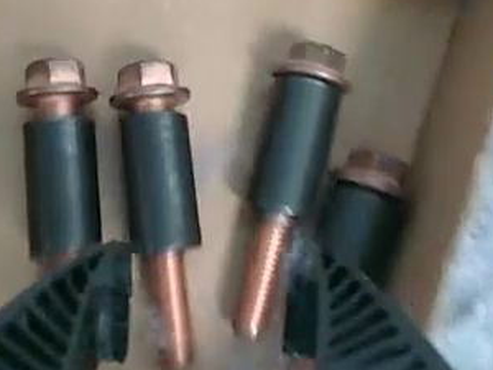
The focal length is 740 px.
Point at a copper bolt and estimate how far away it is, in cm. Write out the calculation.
Pixel: (270, 244)
Opposite edges: (244, 338), (278, 214)
Size in the image = sqrt((278 - 244)^2 + (338 - 214)^2) = 129 px
True size: about 3.1 cm
Distance = focal length * true size / size in the image = 740 * 3.1 / 129 = 17.8 cm
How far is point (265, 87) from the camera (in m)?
0.198
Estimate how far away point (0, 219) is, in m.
0.191
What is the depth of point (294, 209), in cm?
17.9
